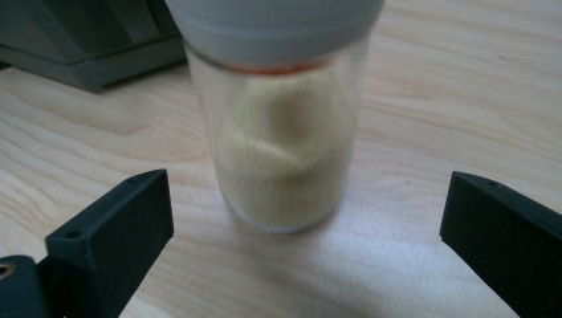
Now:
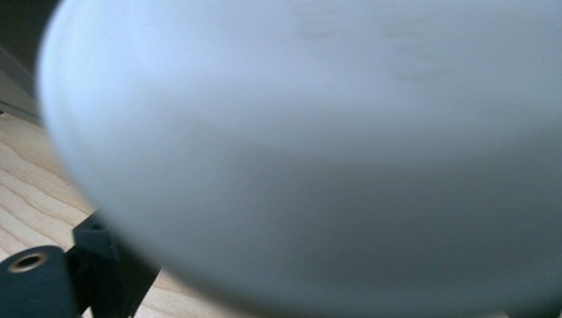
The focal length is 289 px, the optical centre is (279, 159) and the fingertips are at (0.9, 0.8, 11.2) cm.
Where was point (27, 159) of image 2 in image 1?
[31, 104]
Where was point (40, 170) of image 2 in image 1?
[44, 112]
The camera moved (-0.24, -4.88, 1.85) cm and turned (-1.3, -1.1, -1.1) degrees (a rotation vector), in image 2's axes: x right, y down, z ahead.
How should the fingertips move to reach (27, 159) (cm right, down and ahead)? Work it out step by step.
Match in image 1: (31, 104)
Lens distortion: small
Without the rotation = (31, 104) rotated by (1.3, 1.1, 1.1) degrees = (40, 93)
Parallax in y = 93 - 159 = -66 px
Pixels from centre = 93 - 159 = -66 px
Depth = (focal length * move down - pixels from centre * move ahead) / parallax = (289 * (-4.88) - (-66) * 1.85) / (-66) = (-1410.32 - (-122.1)) / (-66) = -1288.22 / (-66) = 19.5 cm
Right of the camera: about -17.3 cm
Down from the camera: about 0.0 cm
From the fingertips = (right, down, depth) - fingertips = (-17.3, 0.0, 19.5) - (0.9, 0.8, 11.2) = (-18.2, -0.8, 8.3) cm
Between the fingers? no
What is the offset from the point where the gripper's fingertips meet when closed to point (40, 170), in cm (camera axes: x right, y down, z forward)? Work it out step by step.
Match in image 1: (44, 112)
Lens distortion: small
Without the rotation = (44, 112) rotated by (1.3, 1.1, 1.1) degrees = (53, 102)
Parallax in y = 102 - 170 = -68 px
Pixels from centre = 102 - 159 = -57 px
Depth = (focal length * move down - pixels from centre * move ahead) / parallax = (289 * (-4.88) - (-57) * 1.85) / (-68) = (-1410.32 - (-105.45)) / (-68) = -1304.87 / (-68) = 19.2 cm
Right of the camera: about -16.1 cm
Down from the camera: about 0.7 cm
From the fingertips = (right, down, depth) - fingertips = (-16.1, 0.7, 19.2) - (0.9, 0.8, 11.2) = (-17.0, -0.1, 8.0) cm
Between the fingers? no
